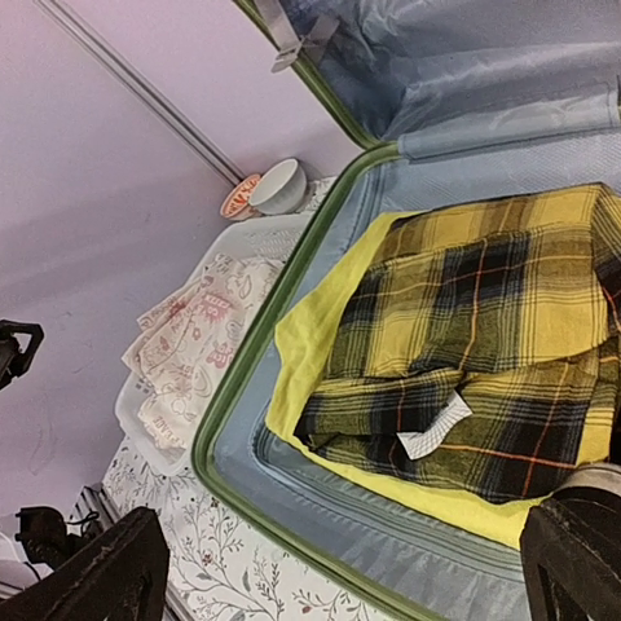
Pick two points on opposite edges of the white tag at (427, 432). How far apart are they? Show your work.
Physical size ≈ 4.7 cm
Edge pixels: (405, 449), (466, 405)
Apparent size = √((466 - 405)² + (449 - 405)²) = 75 px
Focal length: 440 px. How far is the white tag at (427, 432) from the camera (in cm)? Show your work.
Depth = focal length × physical size / apparent size = 440 × 4.7 / 75 = 27.6 cm
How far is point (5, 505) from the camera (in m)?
0.63
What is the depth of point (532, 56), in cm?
40.3
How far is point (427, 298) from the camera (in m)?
0.33
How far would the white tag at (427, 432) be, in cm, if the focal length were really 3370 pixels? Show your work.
Depth = focal length × physical size / apparent size = 3370 × 4.7 / 75 = 211.2 cm
